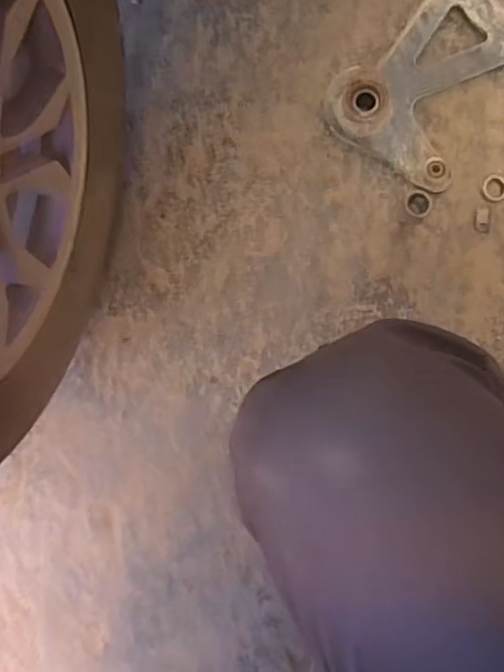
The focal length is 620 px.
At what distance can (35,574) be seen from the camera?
586 mm

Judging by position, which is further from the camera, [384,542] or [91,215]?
[91,215]

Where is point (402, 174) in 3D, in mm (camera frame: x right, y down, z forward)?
(148, -157, 598)

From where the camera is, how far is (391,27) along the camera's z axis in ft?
2.042

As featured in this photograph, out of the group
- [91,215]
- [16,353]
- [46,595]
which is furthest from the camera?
[46,595]

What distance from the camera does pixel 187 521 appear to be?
1.938 feet

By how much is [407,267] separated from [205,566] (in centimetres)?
34.6

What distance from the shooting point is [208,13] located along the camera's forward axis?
2.030ft

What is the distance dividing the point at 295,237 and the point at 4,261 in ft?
0.901

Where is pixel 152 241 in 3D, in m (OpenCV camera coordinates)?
(-0.093, -0.089, 0.603)

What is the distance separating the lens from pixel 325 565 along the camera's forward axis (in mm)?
283

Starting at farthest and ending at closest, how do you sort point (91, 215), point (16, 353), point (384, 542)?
point (91, 215) → point (16, 353) → point (384, 542)

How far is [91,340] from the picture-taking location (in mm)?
599

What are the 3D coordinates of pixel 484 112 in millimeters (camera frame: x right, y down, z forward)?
(234, -224, 611)

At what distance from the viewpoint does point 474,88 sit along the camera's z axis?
24.06 inches

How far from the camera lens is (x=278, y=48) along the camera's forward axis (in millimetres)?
619

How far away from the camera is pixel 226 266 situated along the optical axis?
1.976 feet

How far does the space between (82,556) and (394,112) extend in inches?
20.09

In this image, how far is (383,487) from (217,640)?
0.383 meters

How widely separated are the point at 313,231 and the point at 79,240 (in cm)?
21.7

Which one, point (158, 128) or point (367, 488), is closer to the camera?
point (367, 488)

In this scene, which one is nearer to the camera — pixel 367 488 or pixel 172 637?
pixel 367 488

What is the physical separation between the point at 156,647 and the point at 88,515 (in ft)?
0.456
